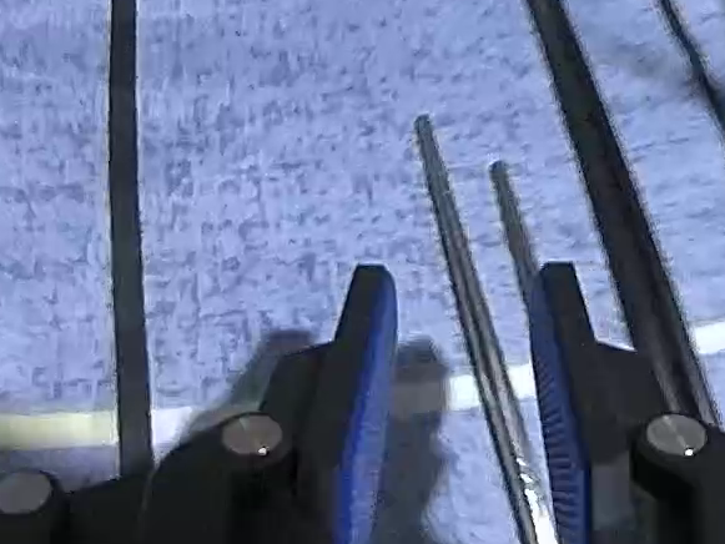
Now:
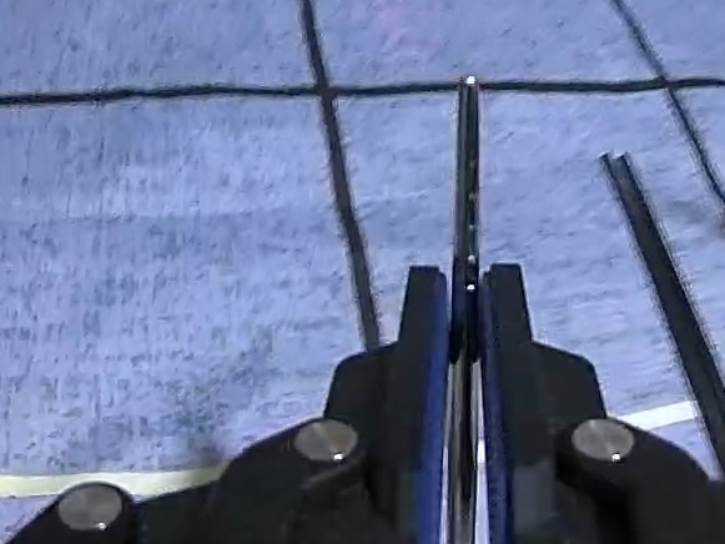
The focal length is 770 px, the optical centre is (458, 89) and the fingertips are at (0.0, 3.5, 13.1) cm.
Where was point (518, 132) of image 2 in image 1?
out of view
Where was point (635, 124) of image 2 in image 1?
out of view
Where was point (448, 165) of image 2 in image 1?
out of view
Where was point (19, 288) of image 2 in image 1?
out of view
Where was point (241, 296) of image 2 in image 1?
out of view
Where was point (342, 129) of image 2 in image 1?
out of view
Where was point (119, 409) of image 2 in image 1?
out of view
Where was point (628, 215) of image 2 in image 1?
[547, 55]
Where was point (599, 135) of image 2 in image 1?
out of view
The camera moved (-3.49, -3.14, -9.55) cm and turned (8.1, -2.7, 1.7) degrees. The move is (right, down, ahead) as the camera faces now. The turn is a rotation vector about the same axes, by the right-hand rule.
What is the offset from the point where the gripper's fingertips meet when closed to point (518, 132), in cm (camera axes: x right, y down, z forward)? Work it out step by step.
Match in image 1: out of view, so can't triangulate
Depth ≈ 32.6 cm
Right of the camera = (x - centre x) * depth / focal length = (518 - 458) * 32.6 / 770 = 2.5 cm
Down from the camera = (y - centre y) * depth / focal length = (132 - 89) * 32.6 / 770 = 1.8 cm
From the fingertips = (right, down, depth) - fingertips = (2.5, 1.8, 32.6) - (0.0, 3.5, 13.1) = (2.5, -1.7, 19.5) cm
Between the fingers? no
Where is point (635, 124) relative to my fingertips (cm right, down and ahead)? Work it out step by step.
Match in image 1: out of view, so can't triangulate
Depth ≈ 34.5 cm
Right of the camera ≈ 8.1 cm
Down from the camera ≈ 1.6 cm
From the fingertips = (right, down, depth) - fingertips = (8.1, 1.6, 34.5) - (0.0, 3.5, 13.1) = (8.1, -1.9, 21.4) cm
Between the fingers? no
